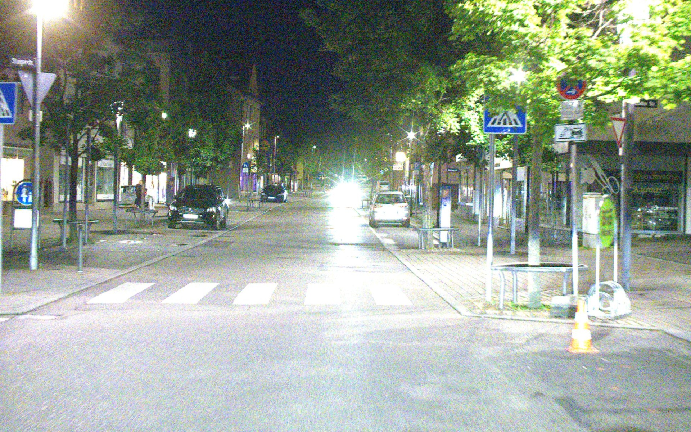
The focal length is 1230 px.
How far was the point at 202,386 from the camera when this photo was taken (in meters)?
9.96

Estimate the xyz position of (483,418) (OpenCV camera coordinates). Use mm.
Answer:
(972, 1422, 8536)

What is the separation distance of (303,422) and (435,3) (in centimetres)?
2478

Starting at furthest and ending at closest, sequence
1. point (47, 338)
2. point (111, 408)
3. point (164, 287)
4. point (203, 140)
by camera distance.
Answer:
point (203, 140), point (164, 287), point (47, 338), point (111, 408)

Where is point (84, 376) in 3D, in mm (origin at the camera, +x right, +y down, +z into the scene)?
(-2201, 1388, 10486)

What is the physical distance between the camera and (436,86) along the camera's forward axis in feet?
99.6

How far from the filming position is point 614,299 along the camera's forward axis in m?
17.9

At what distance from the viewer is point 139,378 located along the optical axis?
34.3ft

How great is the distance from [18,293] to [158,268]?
7263 millimetres

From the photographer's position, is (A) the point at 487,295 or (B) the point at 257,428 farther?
(A) the point at 487,295

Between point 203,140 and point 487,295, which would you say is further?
point 203,140

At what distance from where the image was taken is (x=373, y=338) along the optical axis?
13197mm

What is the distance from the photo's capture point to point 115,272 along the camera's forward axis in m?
23.6

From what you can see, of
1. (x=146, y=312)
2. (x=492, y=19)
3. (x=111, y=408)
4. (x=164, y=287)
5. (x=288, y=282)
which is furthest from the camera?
(x=288, y=282)

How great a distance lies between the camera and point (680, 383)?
395 inches

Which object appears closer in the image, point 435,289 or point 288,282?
point 435,289

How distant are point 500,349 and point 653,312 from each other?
4180mm

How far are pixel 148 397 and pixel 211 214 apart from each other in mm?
36660

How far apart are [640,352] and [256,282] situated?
1035 cm

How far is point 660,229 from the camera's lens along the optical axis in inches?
1531

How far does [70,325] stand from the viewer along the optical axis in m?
14.6

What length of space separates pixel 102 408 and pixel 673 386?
450cm

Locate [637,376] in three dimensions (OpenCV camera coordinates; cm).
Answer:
(251, 139, 1049)
